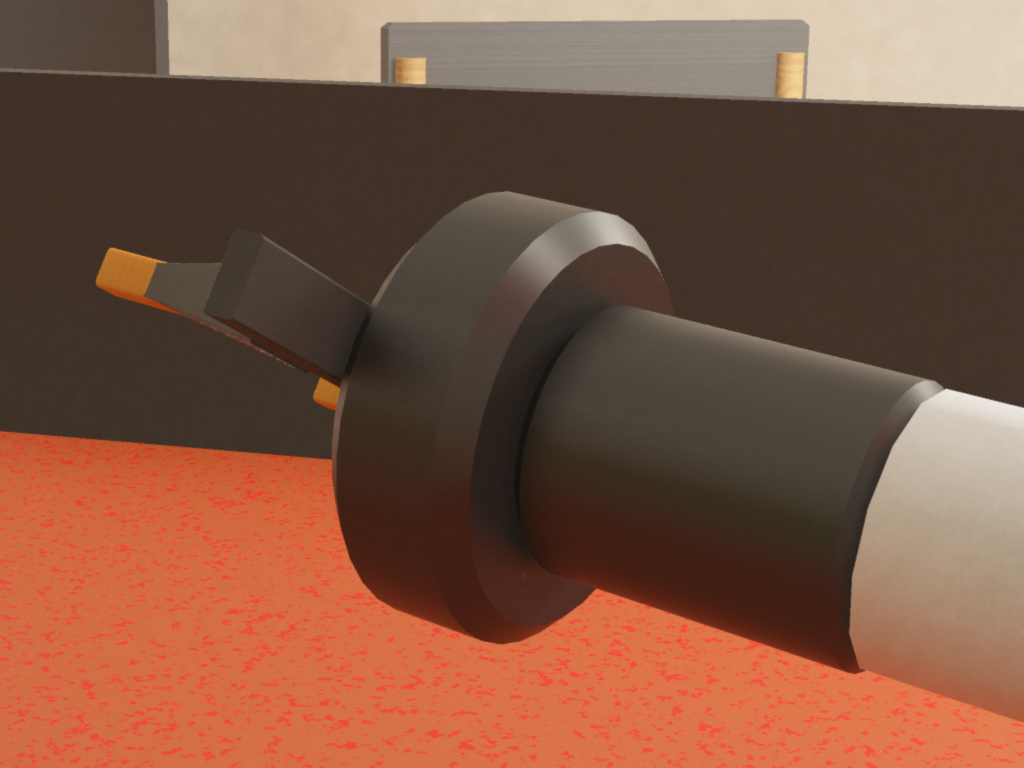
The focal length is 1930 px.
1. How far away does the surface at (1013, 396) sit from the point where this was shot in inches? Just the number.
39.5
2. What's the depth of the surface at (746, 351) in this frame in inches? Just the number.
12.1
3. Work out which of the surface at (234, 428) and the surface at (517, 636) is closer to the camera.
surface at (517, 636)
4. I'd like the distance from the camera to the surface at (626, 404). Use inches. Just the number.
12.0
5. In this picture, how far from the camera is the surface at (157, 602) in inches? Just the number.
30.7
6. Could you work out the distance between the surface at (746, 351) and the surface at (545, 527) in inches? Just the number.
1.7
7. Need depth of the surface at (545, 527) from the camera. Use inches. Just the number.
12.4
